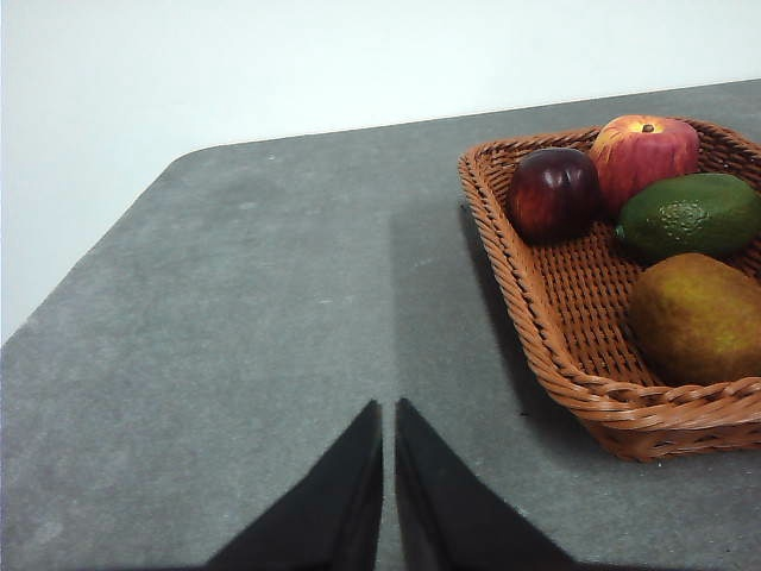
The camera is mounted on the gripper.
Query: Between the red fruit near (553, 196) and the green fruit near (706, 213), what's the distance (cm)? A rough figure will do. Say it as you would aloud.
Result: Nine centimetres
Query: What width must the gripper clear to close on the red fruit near (553, 196) (cm)? A rough figure will do. Say it as you would aloud.
Result: Six centimetres
Query: How far back from the lens is the wicker basket near (564, 290) (cm)? A rough figure will do. Say it as you would aloud.
Result: Thirty-four centimetres
